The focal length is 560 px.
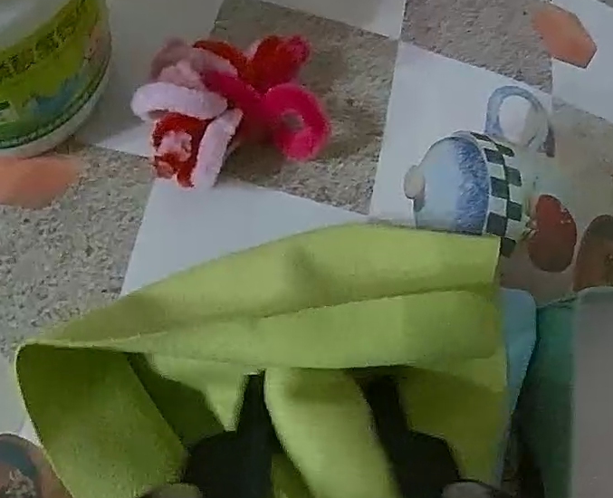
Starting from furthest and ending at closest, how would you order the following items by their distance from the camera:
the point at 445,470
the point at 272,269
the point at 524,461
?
the point at 524,461, the point at 272,269, the point at 445,470

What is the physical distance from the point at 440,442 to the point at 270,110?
9.3 centimetres

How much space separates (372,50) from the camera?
177 millimetres

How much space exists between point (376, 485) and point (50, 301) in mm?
97

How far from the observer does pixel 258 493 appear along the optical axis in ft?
0.27

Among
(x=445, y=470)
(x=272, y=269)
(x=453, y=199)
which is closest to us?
(x=445, y=470)

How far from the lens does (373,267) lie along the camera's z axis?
4.78 inches

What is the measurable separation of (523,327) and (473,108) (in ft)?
0.26

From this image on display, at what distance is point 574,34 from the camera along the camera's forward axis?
0.20 meters

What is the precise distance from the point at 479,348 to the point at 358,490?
3.8 cm

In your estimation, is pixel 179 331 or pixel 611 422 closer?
pixel 179 331

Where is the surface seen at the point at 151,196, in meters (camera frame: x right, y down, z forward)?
(-0.043, -0.014, 0.150)

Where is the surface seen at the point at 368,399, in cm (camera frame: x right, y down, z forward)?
(1.2, 2.8, 10.1)

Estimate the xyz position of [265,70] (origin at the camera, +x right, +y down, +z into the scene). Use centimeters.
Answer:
(-1.1, -4.9, 14.7)

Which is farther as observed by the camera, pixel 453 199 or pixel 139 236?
pixel 453 199

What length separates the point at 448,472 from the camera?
0.289 feet

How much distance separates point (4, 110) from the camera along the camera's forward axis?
0.11m

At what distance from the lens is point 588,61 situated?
198mm

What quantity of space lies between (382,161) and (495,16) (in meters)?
0.09

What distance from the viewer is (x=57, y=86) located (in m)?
0.12

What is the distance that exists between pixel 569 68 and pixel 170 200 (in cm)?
15.9

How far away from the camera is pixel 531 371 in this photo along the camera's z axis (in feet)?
0.46
